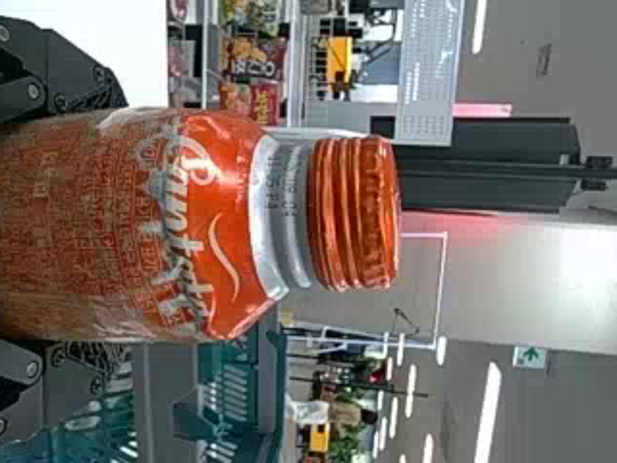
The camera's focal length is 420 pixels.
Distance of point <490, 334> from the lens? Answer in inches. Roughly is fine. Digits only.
91
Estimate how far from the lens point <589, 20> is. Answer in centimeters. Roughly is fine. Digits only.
308
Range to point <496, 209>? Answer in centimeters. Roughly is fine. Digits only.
157
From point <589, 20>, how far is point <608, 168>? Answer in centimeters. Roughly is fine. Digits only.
241
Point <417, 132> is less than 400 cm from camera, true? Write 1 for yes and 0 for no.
1
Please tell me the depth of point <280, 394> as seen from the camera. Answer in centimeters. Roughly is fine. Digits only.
61
